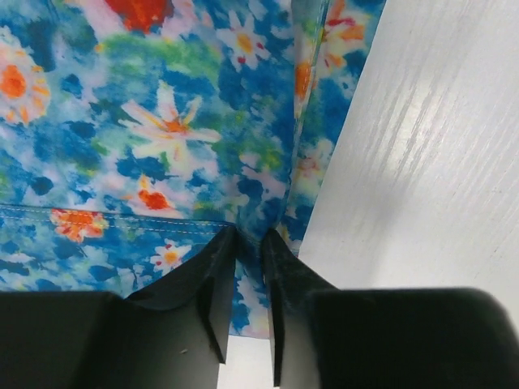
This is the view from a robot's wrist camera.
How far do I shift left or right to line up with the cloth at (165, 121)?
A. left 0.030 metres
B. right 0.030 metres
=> A
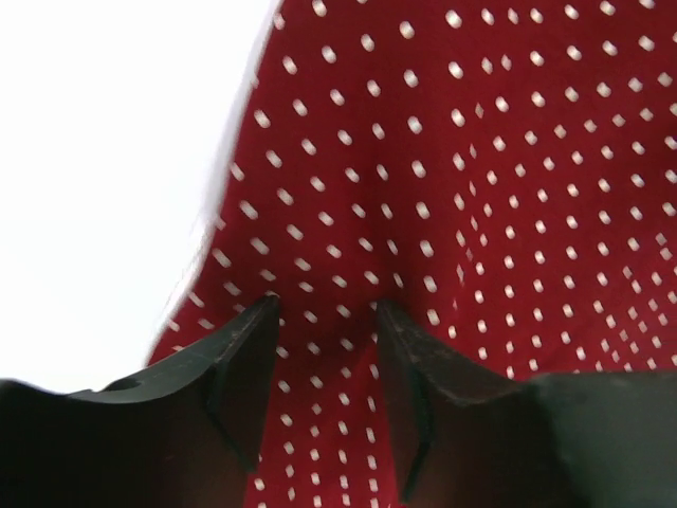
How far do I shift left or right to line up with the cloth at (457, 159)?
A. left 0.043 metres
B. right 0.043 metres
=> B
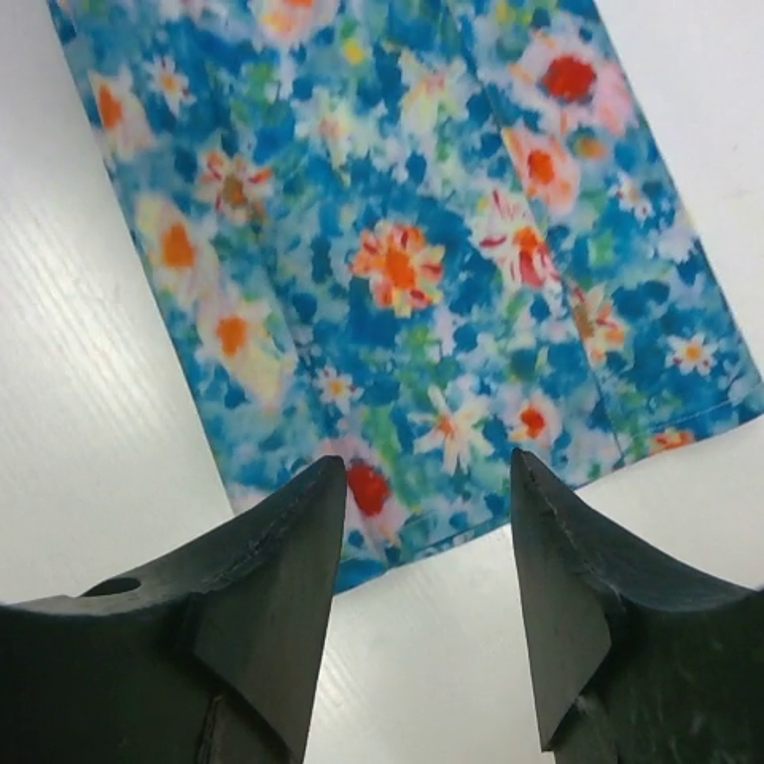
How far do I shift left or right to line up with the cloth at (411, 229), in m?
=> Left 0.010 metres.
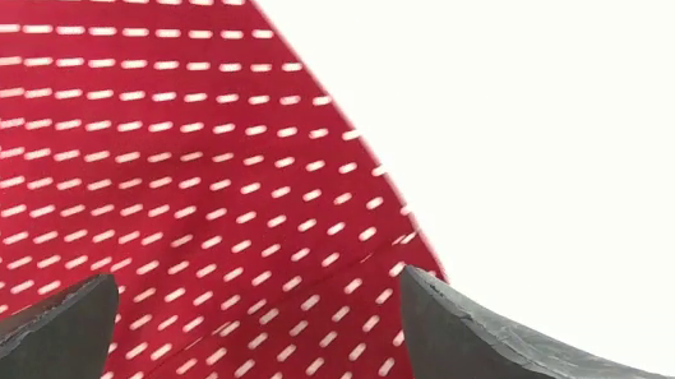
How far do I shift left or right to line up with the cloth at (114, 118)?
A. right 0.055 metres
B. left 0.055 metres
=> B
